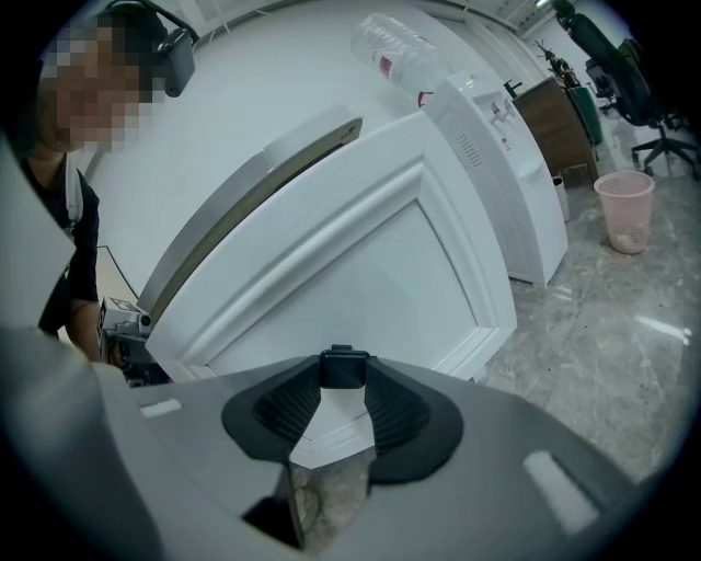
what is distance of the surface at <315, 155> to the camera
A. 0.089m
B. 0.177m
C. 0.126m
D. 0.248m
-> D
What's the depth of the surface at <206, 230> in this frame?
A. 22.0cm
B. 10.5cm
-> A
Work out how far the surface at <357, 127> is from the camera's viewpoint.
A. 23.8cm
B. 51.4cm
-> A
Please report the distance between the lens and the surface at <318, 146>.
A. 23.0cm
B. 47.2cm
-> A
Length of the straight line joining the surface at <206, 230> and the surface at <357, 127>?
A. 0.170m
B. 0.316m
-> B
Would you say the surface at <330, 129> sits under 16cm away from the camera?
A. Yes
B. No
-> B
